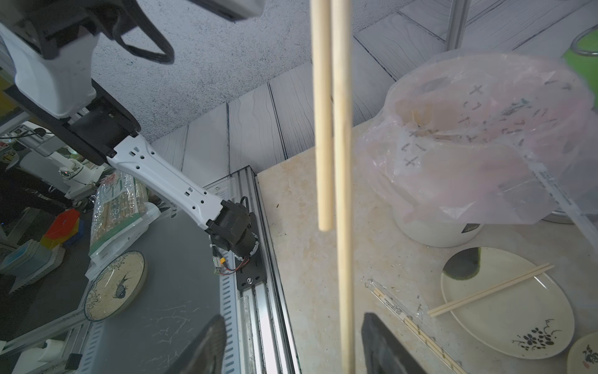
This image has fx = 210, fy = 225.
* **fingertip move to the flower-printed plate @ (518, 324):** right by 31.8 centimeters, down by 19.5 centimeters, forward by 13.4 centimeters
